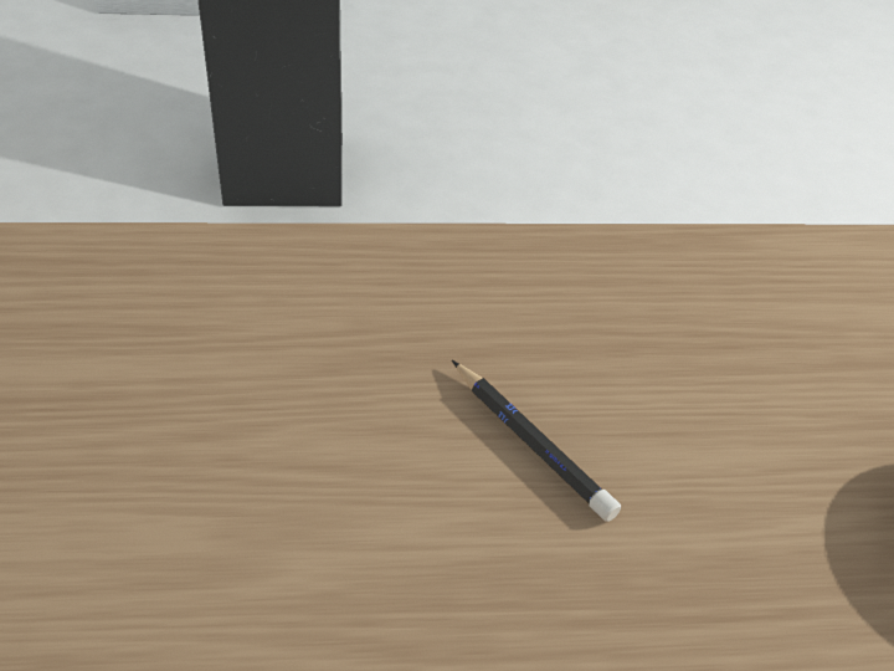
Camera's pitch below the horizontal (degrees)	45
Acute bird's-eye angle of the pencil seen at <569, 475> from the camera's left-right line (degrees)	51
